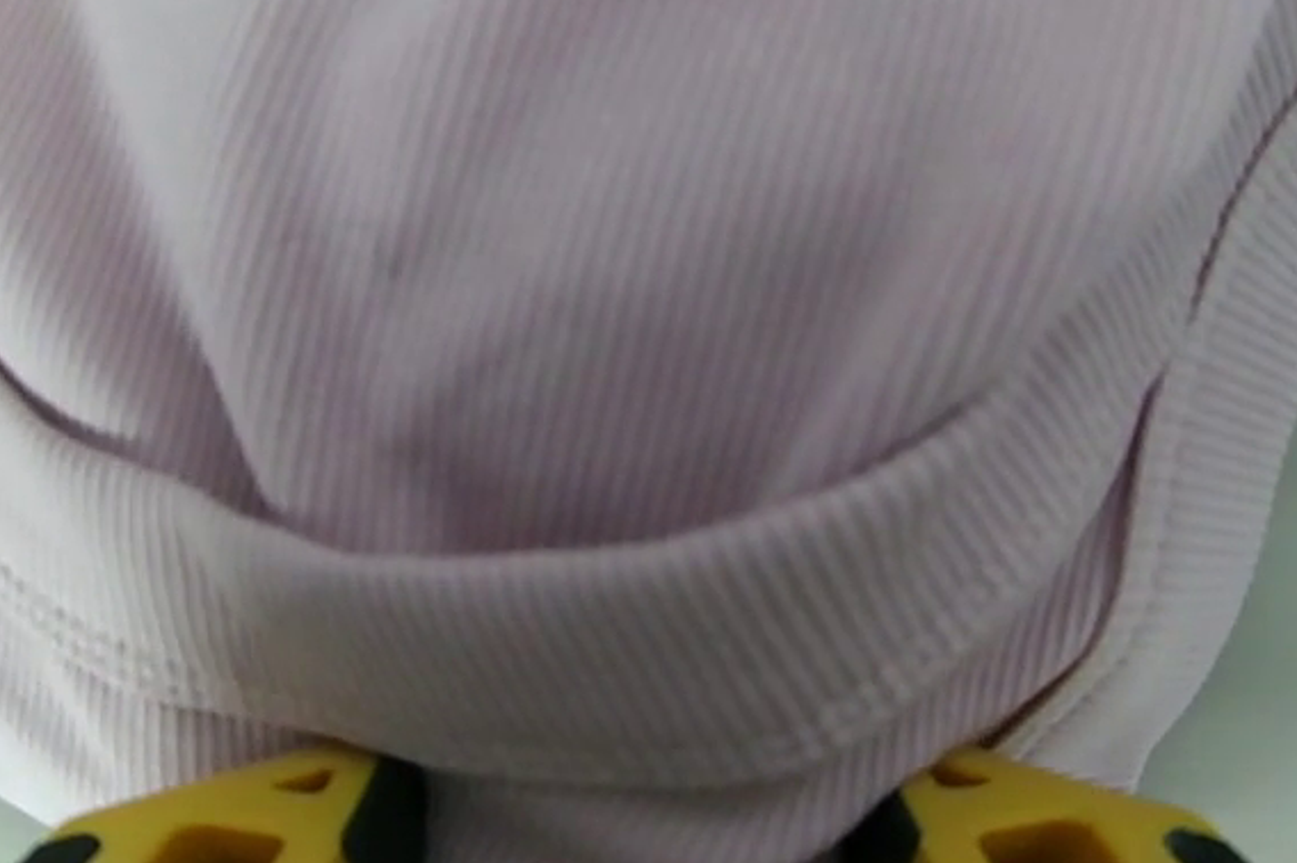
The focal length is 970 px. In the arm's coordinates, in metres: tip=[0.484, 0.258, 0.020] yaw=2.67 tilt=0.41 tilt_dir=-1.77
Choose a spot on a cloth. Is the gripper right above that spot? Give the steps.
Cloth: at (581, 213)
Spot straight below the gripper: (667, 782)
Error right in the image ≈ -0.006 m
Error up in the image ≈ 0.058 m
Image right, in the arm's axes = (cos(yaw), sin(yaw)) = (cos(2.67), sin(2.67)) = (-0.891, 0.454)
Image up, in the arm's axes = (-sin(yaw), cos(yaw)) = (-0.454, -0.891)
Move = error right × image right + error up × image up = -0.006 × (-0.891, 0.454) + 0.058 × (-0.454, -0.891) = (-0.021, -0.054) m
Goal = tip + move = (0.484, 0.258) + (-0.021, -0.054) = (0.463, 0.204) m
Length of the move = √((-0.021)² + (-0.054)²) = 0.058 m
Lined up (within 0.02 m)? 0.058 ≥ 0.02, so no
